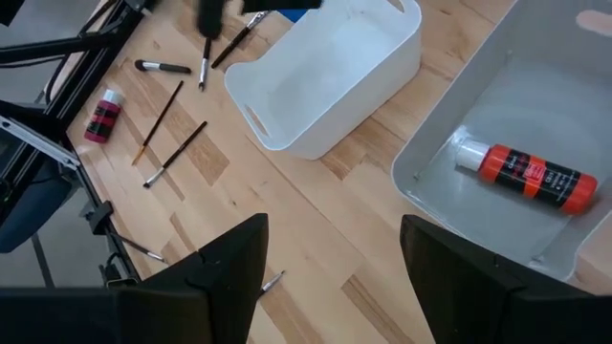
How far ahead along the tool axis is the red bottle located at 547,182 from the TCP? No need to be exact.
13cm.
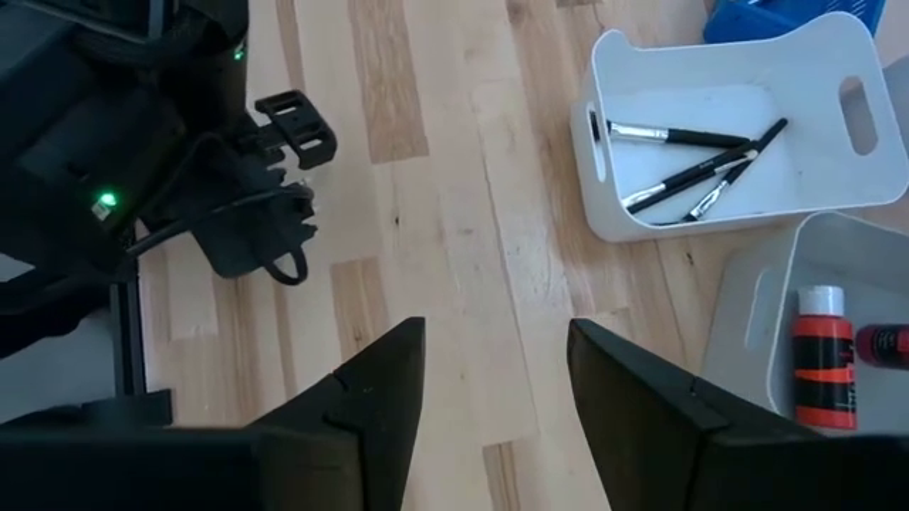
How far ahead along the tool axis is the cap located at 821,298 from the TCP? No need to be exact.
21cm.
